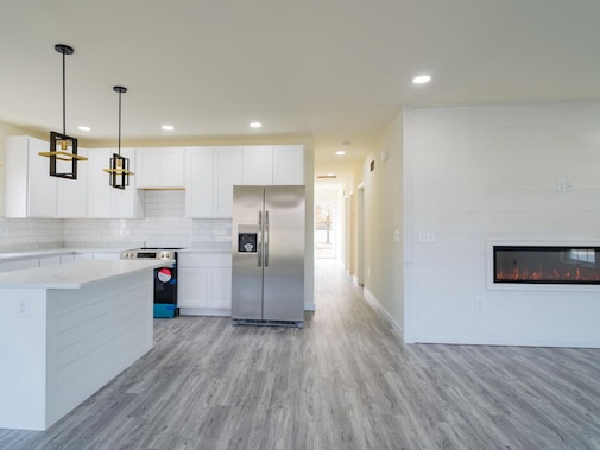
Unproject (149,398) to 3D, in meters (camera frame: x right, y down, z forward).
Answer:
(-1.16, 1.32, 2.53)

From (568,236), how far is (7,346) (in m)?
5.19

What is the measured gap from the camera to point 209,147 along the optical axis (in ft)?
16.1

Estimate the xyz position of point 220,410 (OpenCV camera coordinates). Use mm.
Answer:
(-579, 1328, 2414)

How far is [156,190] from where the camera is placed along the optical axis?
5295 mm

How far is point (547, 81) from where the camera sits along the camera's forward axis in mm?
3321

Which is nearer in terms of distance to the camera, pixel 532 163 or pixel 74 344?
pixel 74 344

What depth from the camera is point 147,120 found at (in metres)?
4.28

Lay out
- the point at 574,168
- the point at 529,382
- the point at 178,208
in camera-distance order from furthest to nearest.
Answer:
the point at 178,208 > the point at 574,168 > the point at 529,382

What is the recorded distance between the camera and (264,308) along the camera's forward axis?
14.6 feet

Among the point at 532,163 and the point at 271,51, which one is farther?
the point at 532,163

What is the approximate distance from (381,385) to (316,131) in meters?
3.35

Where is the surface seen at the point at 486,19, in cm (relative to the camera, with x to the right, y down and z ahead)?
(121, -135, 229)

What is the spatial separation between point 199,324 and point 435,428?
3.10m

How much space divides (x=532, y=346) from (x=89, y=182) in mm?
6217

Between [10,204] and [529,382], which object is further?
[10,204]

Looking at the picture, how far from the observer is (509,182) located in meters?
3.93

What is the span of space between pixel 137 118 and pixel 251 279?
2549mm

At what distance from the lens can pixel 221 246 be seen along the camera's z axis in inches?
205

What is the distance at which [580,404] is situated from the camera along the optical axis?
2.69 m

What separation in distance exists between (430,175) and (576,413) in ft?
7.87

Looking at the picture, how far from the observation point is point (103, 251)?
15.6 ft

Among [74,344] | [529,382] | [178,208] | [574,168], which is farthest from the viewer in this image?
[178,208]
